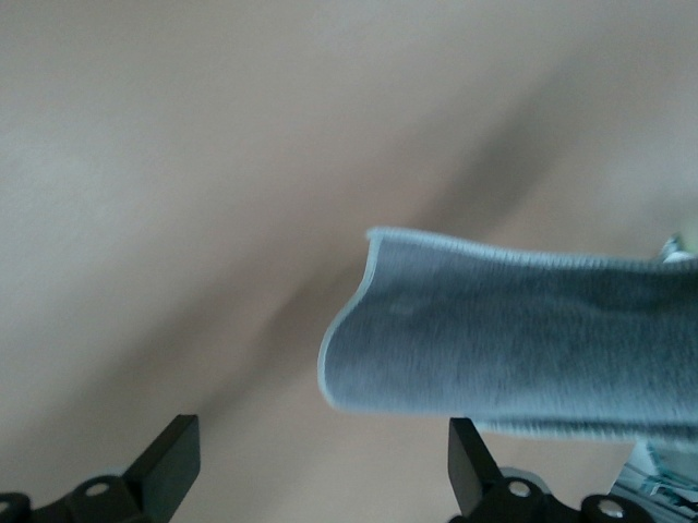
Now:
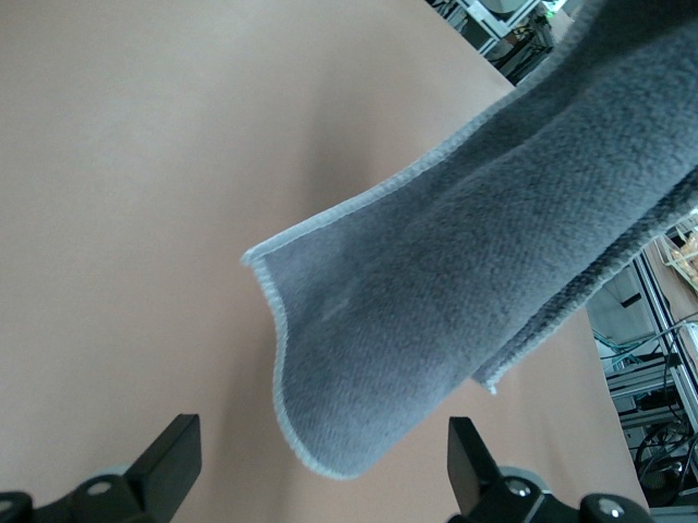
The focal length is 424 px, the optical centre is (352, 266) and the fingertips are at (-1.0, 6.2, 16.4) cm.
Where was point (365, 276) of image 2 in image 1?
[435, 305]
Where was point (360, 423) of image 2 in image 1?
[365, 387]
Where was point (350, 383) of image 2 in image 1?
[376, 361]
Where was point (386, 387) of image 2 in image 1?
[395, 382]
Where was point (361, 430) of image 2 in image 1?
[363, 392]
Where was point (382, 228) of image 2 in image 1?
[473, 279]
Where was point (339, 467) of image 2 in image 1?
[336, 398]
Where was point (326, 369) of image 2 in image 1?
[368, 341]
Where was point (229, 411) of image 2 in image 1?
[300, 292]
